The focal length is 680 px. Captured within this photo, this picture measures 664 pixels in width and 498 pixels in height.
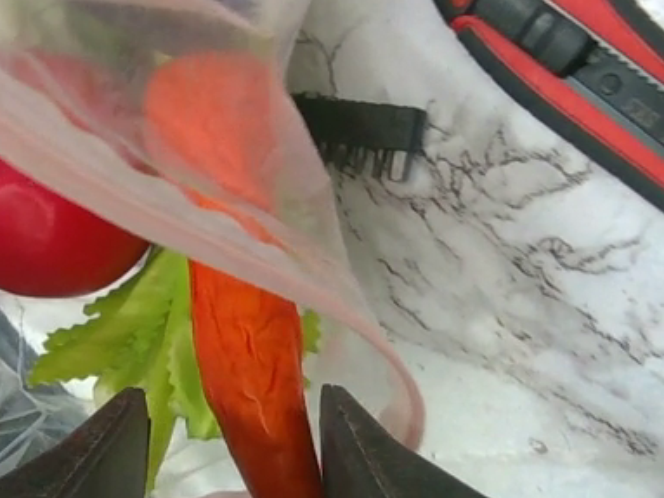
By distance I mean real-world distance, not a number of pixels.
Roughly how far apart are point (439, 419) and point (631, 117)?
11.1 cm

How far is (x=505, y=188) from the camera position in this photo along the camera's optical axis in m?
0.222

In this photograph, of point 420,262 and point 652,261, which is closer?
point 652,261

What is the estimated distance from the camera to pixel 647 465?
0.205 m

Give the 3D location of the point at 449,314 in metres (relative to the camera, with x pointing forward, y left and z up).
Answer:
(0.233, -0.039, -0.022)

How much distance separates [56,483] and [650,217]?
0.176 metres

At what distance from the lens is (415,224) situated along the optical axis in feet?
0.779

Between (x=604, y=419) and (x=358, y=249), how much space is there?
97 millimetres

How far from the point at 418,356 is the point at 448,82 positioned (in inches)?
3.60

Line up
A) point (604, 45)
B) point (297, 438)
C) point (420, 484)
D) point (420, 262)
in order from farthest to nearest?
point (420, 262) → point (604, 45) → point (297, 438) → point (420, 484)

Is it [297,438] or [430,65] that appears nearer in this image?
[297,438]

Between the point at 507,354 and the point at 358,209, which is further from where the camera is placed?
the point at 358,209

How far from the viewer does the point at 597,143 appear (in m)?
0.194

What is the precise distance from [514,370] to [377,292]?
53mm

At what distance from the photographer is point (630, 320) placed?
0.206m

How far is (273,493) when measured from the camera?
0.444 feet

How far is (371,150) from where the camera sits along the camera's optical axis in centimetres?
24.0

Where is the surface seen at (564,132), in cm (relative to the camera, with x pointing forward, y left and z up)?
(20.0, -6.4, 3.2)

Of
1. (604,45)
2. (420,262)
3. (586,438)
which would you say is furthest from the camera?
(420,262)

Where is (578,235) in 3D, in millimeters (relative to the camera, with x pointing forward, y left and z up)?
(212, -73, 4)

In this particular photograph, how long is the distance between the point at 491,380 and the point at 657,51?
106 millimetres

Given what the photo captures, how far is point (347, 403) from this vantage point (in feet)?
0.417

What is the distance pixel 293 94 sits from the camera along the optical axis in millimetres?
252
